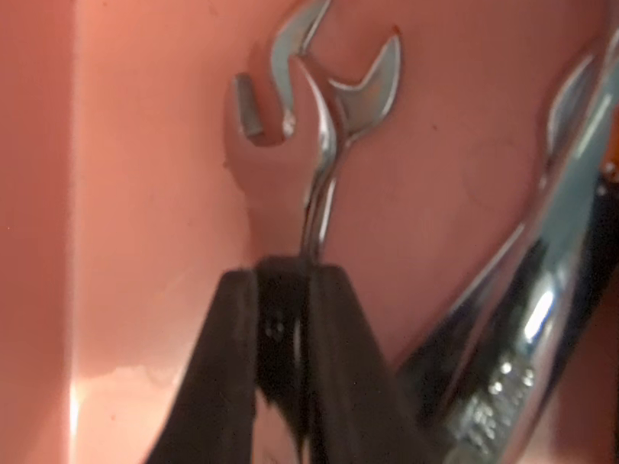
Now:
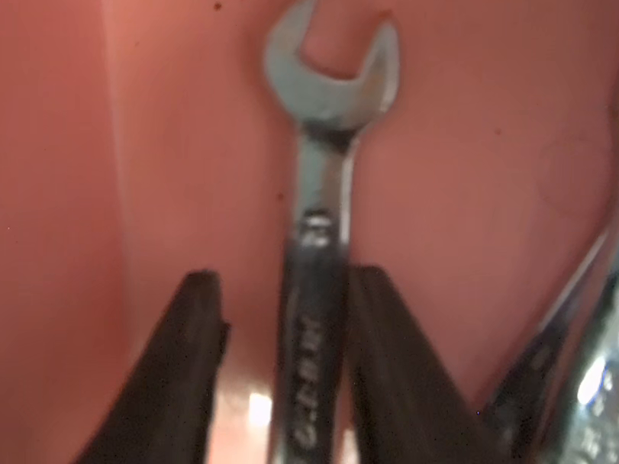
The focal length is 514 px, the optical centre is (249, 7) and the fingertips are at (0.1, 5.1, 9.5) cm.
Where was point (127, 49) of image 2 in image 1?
[94, 9]
